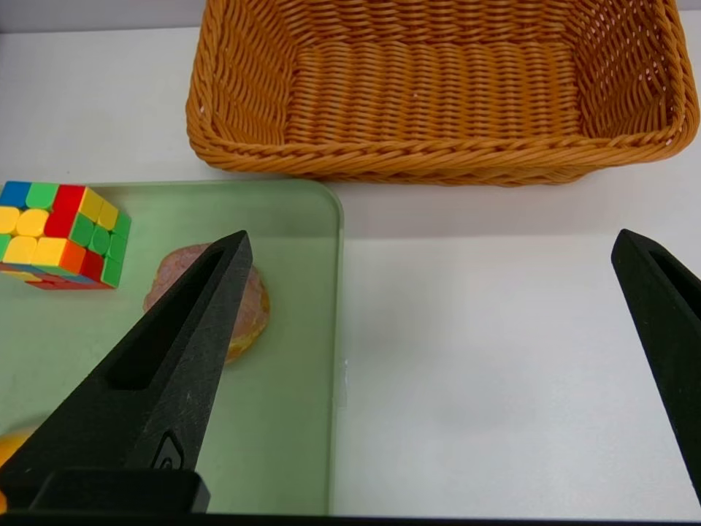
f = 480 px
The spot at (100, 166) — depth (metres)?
0.393 metres
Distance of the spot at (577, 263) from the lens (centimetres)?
31.4 centimetres
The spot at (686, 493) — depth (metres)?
0.256 metres
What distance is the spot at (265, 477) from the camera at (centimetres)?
29.1 centimetres
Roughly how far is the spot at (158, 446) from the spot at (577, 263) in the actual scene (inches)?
12.0 inches
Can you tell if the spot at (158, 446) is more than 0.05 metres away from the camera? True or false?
True
